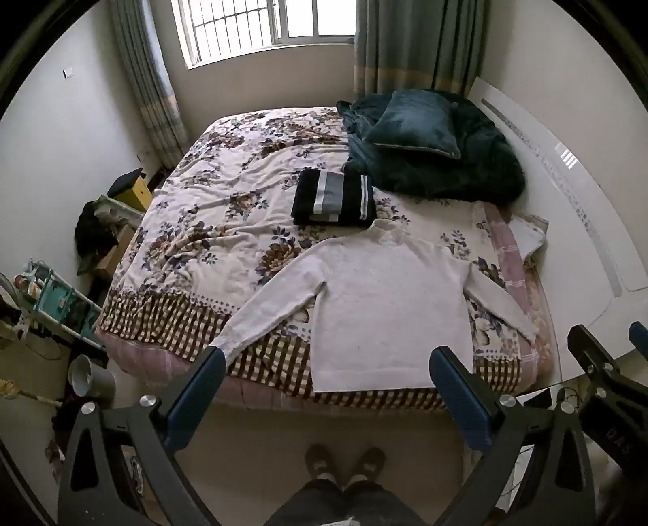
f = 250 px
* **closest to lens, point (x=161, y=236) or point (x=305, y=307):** Point (x=305, y=307).
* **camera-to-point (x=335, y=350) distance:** 62.6 cm.
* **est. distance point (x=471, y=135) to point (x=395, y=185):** 48.1 cm.
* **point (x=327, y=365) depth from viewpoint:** 60.3 cm.
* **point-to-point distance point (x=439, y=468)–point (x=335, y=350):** 83.2 cm.
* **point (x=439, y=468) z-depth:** 77.0 cm.
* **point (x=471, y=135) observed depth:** 86.0 cm.
